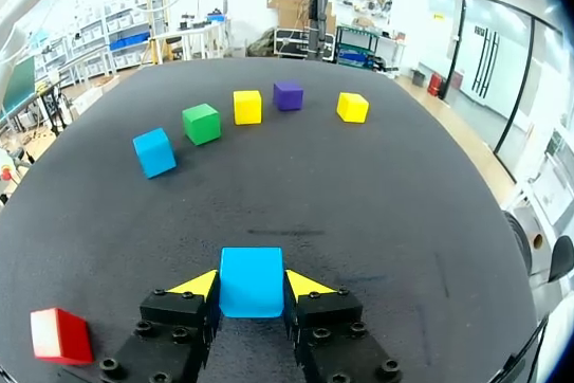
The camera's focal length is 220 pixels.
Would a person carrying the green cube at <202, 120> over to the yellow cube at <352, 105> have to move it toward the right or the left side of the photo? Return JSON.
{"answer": "right"}
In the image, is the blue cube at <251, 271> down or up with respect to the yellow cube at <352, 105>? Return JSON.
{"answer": "down"}
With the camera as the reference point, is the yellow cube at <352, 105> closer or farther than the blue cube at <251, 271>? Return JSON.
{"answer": "farther"}
